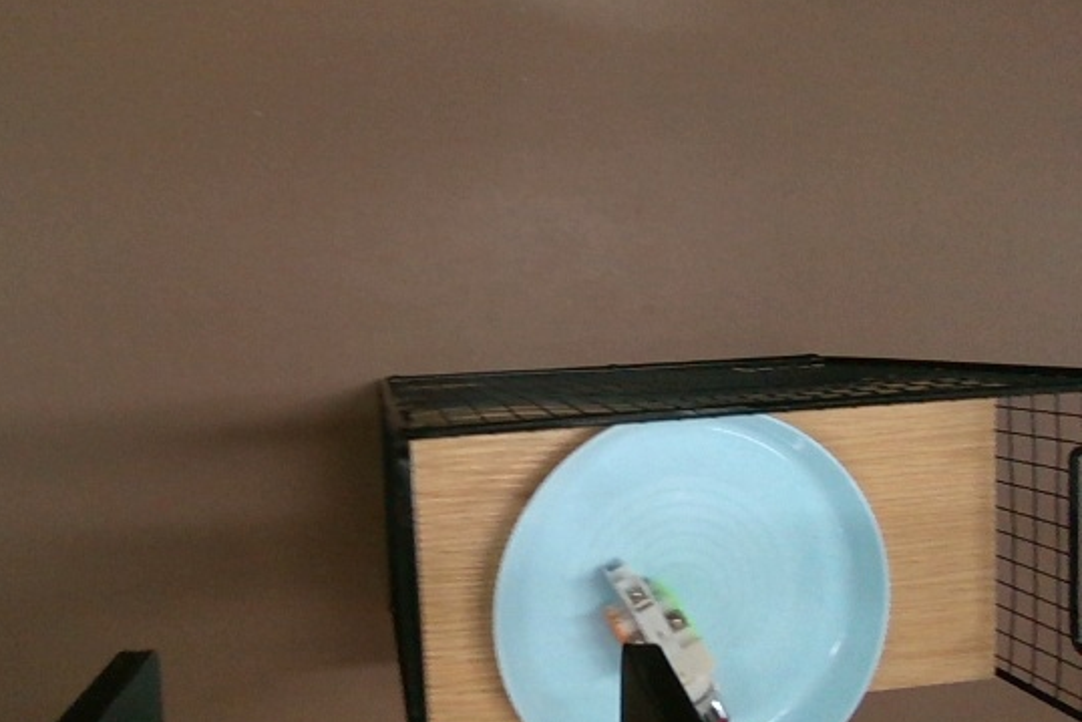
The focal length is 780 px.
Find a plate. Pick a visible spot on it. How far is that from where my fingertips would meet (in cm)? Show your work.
Where the fingertips would meet: pixel (395, 665), depth ~ 16.4 cm
Plate: pixel (731, 511), depth ~ 36.0 cm
Ahead = object depth - fingertip depth = 36.0 - 16.4 = 19.6 cm
Right of the fingertips ~ 14.3 cm
Down from the fingertips ~ 0.3 cm
Straight-line distance = sqrt(ahead**2 + right**2 + down**2) = sqrt(19.6**2 + 14.3**2 + 0.3**2) = 24.3 cm
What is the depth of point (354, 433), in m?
0.504
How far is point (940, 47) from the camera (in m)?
0.529
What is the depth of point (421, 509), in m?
0.347
